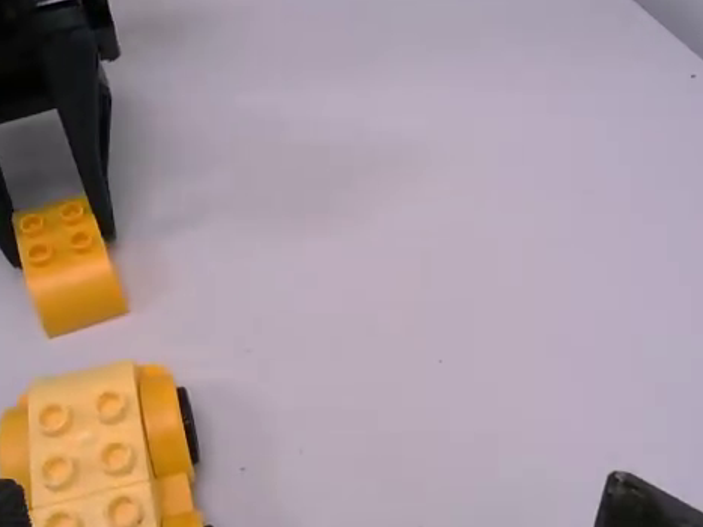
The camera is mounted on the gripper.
### How far is the held block at pixel 68,268 from where the picture was taken?
About 22.0 cm

### How far is the point at 98,279 from where the picture was taken?
About 22.4 cm

### How far is the point at 500,411 from where the picture was taken?
About 23.2 cm

### How far is the point at 175,276 from where the picture was taken?
About 25.1 cm

### How far is the point at 48,262 from where the picture was taken?
About 22.0 cm

